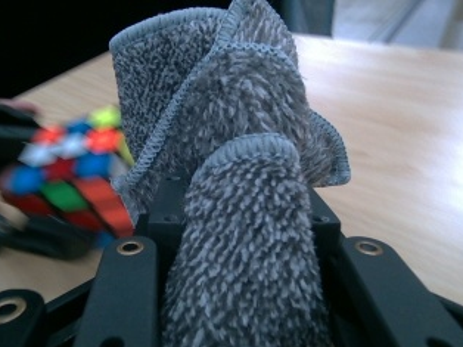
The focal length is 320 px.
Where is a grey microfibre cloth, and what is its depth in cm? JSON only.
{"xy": [245, 303], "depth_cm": 5.8}
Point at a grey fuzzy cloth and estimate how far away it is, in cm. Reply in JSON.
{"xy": [213, 86], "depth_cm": 8.4}
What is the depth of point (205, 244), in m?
0.07
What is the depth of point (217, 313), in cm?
5.8
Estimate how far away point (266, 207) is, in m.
0.07
